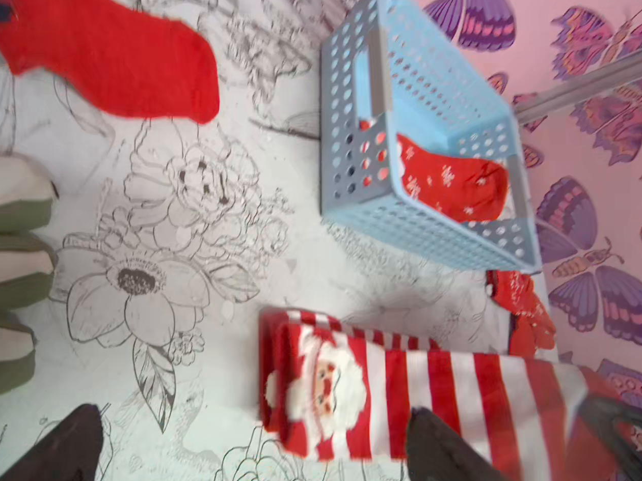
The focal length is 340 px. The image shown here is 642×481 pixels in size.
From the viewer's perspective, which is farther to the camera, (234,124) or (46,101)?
(234,124)

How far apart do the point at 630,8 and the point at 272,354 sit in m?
0.83

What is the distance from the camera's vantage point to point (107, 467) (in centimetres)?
16.3

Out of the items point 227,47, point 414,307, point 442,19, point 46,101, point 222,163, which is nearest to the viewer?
point 46,101

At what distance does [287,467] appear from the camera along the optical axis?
0.24 m

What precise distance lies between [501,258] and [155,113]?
1.135 ft

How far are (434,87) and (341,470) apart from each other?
39.8 centimetres

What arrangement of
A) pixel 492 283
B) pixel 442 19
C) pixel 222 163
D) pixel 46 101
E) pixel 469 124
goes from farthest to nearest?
pixel 442 19 → pixel 492 283 → pixel 469 124 → pixel 222 163 → pixel 46 101

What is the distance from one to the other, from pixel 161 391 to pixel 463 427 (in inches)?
7.92

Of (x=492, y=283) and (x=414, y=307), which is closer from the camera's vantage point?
(x=414, y=307)

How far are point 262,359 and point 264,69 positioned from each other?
234 mm

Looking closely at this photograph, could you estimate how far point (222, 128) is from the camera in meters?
0.26

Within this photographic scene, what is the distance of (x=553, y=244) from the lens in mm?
816

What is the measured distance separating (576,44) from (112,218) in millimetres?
876

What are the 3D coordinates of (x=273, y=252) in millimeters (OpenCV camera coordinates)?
(-40, 9, 272)

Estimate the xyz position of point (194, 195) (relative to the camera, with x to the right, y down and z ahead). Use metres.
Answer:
(-0.091, -0.030, 0.230)

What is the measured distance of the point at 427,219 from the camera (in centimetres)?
30.2

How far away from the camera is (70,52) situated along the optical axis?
0.519 feet

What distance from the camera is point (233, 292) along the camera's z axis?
0.781 ft

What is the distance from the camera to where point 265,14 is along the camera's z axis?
320 millimetres

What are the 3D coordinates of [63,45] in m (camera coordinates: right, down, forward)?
(-0.135, -0.097, 0.156)

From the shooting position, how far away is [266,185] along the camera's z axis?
0.28 m

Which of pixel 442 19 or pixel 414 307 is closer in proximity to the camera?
pixel 414 307
